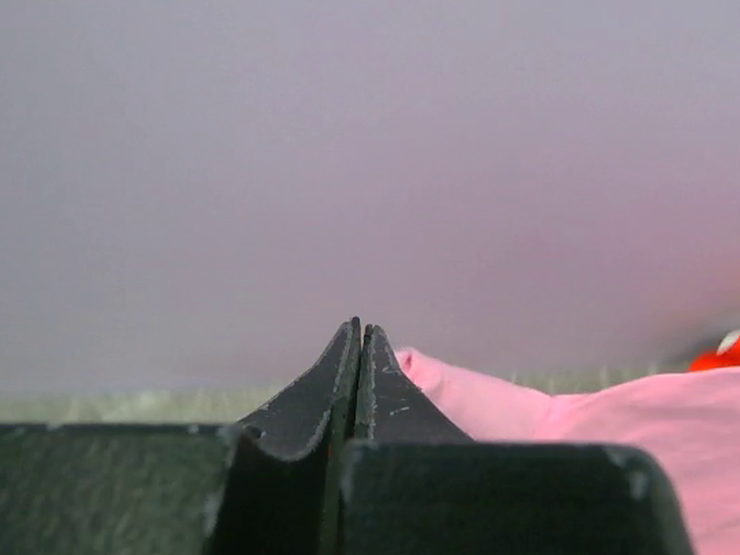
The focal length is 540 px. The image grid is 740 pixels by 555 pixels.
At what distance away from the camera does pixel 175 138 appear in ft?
1.168

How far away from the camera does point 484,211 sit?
0.462 metres

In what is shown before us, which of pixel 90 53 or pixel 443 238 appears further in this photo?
pixel 443 238

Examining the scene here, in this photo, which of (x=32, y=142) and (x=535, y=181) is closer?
(x=32, y=142)

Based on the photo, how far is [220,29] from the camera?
1.004ft

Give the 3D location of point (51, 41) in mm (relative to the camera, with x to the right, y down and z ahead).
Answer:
(-175, -130, 296)

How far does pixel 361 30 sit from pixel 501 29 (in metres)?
0.090

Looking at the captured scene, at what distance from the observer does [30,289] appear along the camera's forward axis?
17.25 inches

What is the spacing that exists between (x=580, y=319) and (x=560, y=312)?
4.0 centimetres

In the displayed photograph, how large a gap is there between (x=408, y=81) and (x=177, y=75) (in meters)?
0.145

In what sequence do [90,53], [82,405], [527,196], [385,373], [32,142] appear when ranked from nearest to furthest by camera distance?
[385,373], [90,53], [32,142], [527,196], [82,405]

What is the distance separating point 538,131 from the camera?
40.4 cm

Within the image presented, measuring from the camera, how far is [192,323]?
50.8 centimetres

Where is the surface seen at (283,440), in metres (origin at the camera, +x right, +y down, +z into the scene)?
(-0.011, 0.022, 0.072)

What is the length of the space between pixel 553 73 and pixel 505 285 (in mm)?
240

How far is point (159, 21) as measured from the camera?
11.68 inches

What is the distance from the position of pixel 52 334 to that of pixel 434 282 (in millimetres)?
353

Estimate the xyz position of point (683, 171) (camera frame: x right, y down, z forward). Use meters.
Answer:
(0.282, -0.095, 0.468)

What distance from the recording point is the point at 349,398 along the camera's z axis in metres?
0.094

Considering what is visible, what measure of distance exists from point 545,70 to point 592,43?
0.035m

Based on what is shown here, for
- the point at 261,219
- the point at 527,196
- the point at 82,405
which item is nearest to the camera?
the point at 261,219

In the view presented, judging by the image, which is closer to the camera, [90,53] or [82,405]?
[90,53]

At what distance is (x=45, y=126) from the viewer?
0.333m
